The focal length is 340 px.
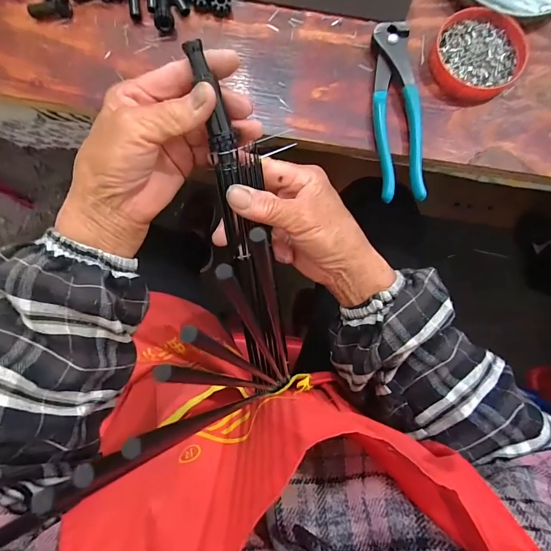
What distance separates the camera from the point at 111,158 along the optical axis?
0.216m

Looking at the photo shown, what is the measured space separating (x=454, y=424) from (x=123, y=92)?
33.4cm

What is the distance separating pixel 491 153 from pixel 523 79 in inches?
3.36

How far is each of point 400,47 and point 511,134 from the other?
5.12 inches

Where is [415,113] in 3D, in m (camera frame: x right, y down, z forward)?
(0.124, -0.144, 0.305)

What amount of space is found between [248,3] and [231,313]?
20.46 inches

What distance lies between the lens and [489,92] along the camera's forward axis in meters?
0.313

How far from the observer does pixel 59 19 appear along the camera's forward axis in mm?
329

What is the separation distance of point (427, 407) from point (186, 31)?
0.398 m

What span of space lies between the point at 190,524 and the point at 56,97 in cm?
37.0

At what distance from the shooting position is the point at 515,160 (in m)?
0.312

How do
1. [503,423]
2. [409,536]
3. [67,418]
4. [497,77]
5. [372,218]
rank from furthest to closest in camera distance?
[372,218]
[497,77]
[503,423]
[67,418]
[409,536]

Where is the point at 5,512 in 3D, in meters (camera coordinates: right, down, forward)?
(-0.146, 0.127, 0.186)

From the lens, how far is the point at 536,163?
0.311m

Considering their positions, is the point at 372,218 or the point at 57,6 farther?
the point at 372,218

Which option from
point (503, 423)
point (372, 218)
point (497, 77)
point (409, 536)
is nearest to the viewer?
point (409, 536)

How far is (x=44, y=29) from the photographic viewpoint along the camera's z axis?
0.328 m

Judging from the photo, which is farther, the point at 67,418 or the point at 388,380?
the point at 388,380

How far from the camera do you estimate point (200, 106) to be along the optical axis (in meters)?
0.220

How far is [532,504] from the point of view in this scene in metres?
0.198

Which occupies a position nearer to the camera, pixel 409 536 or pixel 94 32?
pixel 409 536

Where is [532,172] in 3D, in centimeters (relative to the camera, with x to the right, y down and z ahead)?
(23.2, -9.4, 31.1)

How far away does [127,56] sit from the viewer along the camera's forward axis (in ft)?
1.064
